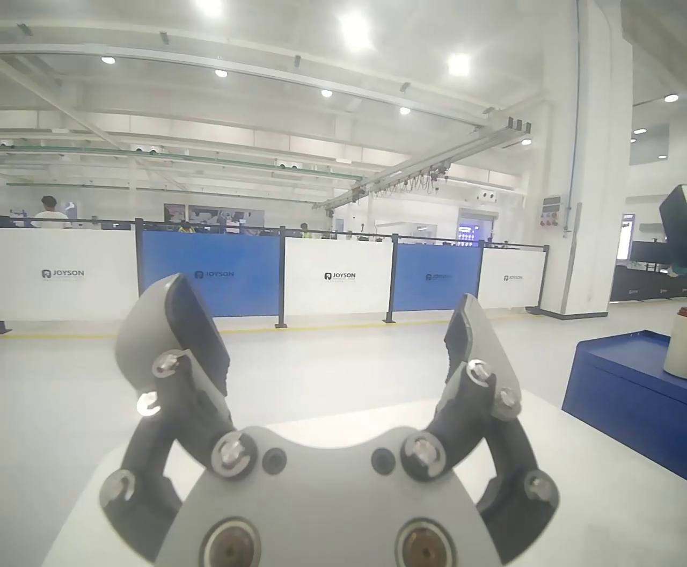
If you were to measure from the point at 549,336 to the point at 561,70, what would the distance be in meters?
3.924

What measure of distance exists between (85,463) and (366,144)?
6.110m

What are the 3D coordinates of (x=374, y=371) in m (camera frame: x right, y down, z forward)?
(0.348, 0.757, 2.203)

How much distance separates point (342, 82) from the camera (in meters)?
4.083

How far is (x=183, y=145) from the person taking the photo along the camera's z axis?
15.514 ft

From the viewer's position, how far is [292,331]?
2.996 m

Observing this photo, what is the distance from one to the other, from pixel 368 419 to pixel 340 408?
4.073 ft

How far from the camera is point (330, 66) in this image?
150.63 inches

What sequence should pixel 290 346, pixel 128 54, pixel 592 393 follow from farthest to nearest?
pixel 128 54 > pixel 290 346 > pixel 592 393

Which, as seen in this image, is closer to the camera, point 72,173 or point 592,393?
point 592,393

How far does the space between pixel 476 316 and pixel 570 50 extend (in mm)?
5737

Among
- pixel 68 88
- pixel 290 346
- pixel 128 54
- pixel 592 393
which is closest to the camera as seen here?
pixel 592 393

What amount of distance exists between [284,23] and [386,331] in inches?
169.19

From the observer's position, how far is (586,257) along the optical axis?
12.016 ft

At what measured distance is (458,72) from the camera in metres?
4.047

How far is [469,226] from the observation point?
4.952 metres

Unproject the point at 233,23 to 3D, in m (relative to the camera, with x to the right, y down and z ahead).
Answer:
(-1.341, -3.448, 3.167)

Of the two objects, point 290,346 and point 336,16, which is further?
point 336,16

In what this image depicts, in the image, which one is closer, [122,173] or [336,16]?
[336,16]

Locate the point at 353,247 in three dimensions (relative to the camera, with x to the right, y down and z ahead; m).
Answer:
(0.250, -0.446, 3.213)

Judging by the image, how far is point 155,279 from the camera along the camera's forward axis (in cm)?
267.1

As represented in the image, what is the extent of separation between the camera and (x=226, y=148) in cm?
499.5

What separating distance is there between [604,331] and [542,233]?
1.706m
